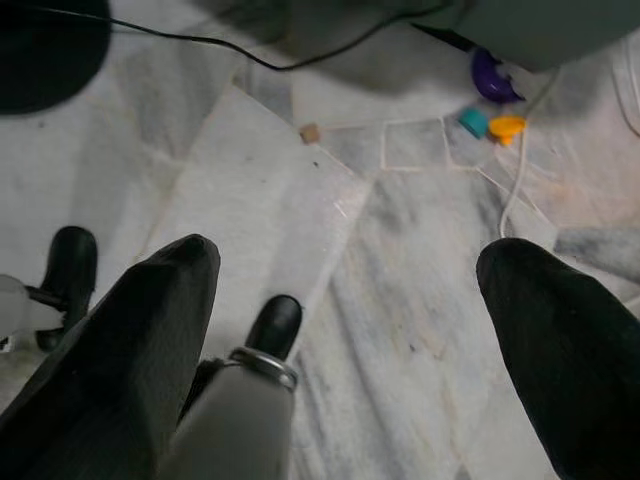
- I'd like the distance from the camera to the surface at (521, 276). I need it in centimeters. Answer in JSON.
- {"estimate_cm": 8}
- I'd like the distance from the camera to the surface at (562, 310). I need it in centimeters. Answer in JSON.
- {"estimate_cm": 7}
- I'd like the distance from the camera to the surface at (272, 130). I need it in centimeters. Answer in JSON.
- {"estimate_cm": 65}
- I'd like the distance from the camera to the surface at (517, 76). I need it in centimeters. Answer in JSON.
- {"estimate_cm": 68}
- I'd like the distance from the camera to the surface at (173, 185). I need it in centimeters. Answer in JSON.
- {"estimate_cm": 64}
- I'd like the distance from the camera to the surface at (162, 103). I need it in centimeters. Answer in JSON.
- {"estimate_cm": 64}
